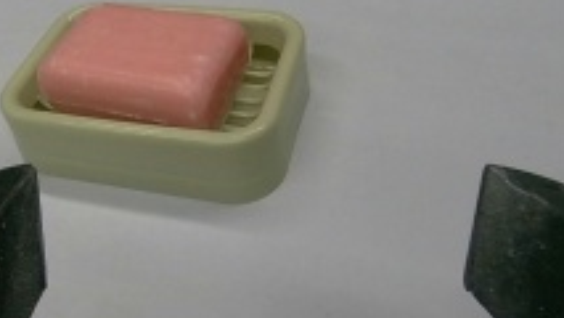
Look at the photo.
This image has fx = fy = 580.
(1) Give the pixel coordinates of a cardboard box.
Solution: I don't see a cardboard box.
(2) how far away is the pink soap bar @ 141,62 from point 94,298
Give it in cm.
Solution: Close to 9.1 centimetres.
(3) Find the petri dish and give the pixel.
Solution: No petri dish in view, so I can't say.
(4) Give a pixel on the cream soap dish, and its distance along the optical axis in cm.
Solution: 271,147, 21.8 centimetres
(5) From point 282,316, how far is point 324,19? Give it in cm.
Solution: I get 17.0 centimetres.
